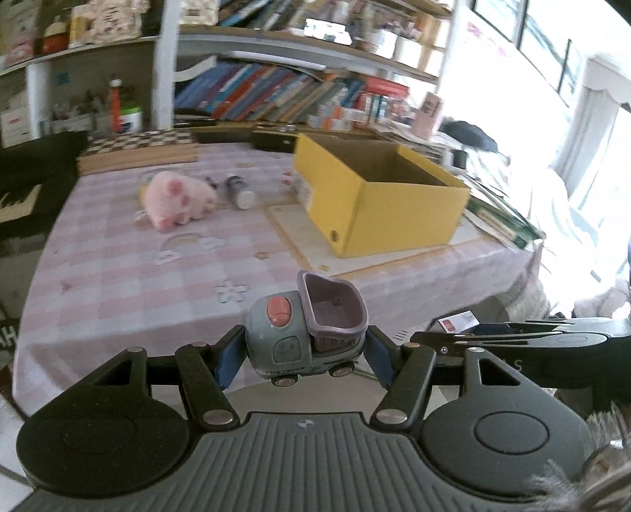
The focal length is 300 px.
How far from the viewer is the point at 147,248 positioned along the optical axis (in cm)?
35.9

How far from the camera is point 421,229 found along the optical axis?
0.445m

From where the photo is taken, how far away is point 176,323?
280 mm

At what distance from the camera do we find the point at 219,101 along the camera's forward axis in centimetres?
74.5

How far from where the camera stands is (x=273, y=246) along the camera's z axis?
41.0 centimetres

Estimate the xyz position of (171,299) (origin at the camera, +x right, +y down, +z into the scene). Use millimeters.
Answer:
(-148, 41, 303)

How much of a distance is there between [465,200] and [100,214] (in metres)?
0.621

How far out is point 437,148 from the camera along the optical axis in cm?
85.5

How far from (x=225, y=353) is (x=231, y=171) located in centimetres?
55.7

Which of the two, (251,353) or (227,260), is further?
(227,260)

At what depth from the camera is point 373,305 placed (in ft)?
1.354

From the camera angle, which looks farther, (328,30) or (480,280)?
(328,30)

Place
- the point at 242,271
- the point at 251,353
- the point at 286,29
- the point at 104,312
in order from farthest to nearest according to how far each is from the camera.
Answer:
the point at 286,29, the point at 242,271, the point at 104,312, the point at 251,353

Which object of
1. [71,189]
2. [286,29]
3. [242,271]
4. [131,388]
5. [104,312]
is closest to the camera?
[131,388]

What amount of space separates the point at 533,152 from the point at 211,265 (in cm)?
297.2

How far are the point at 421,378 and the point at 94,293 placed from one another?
0.347 metres

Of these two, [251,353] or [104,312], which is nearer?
[251,353]

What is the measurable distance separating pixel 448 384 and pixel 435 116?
98.0 cm

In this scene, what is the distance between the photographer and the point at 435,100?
79.4 centimetres

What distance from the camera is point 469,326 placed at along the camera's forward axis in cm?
20.0

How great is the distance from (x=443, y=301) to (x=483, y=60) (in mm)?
1662

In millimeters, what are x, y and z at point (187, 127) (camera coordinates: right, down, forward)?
(-320, -368, 703)

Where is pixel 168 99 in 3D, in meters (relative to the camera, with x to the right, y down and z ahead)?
(-0.347, -0.416, 0.612)
